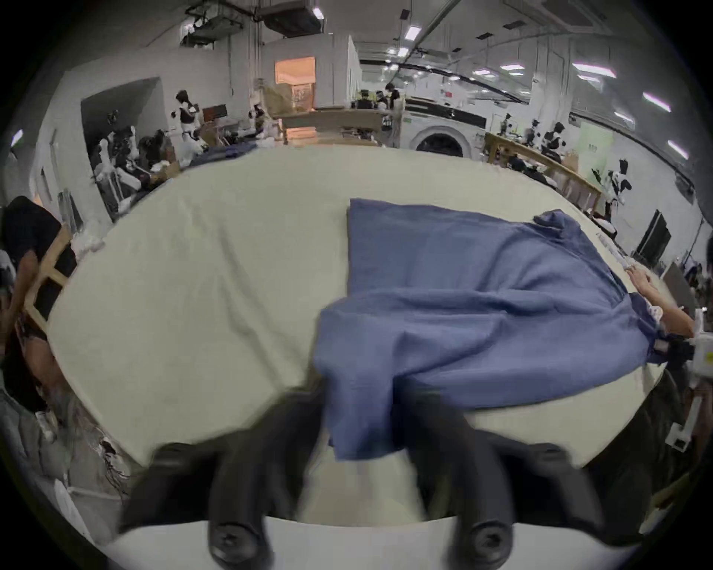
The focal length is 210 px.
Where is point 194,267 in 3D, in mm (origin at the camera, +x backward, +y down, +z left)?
(-236, -25, 224)

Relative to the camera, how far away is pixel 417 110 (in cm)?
99.1

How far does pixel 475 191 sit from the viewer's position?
1.595 feet

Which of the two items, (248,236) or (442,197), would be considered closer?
(248,236)

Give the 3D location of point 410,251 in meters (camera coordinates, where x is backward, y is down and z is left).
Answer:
(-0.263, -0.044, -0.069)

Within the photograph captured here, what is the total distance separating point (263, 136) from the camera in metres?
2.910

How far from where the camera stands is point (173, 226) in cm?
31.6

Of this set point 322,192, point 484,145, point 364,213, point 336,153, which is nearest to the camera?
point 364,213

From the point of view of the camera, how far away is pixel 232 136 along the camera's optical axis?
2693 millimetres

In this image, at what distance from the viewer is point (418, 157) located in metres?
0.727

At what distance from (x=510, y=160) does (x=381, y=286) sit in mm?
5953

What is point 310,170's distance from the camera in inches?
20.03

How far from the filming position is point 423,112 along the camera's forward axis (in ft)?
3.266

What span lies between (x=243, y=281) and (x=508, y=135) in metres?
7.246

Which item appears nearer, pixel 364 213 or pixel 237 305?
pixel 237 305

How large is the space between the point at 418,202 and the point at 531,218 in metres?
0.342

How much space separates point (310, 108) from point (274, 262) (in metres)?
1.609

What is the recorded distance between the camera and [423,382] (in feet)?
0.377

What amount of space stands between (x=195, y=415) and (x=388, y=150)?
3.292 feet

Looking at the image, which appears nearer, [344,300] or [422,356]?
[422,356]

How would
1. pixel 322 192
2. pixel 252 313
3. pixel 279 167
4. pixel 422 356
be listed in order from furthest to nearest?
pixel 279 167 > pixel 322 192 > pixel 252 313 > pixel 422 356

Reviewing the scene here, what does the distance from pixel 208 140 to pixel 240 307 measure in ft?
15.547

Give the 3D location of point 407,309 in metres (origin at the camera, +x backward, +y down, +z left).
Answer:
(-0.158, 0.018, -0.039)
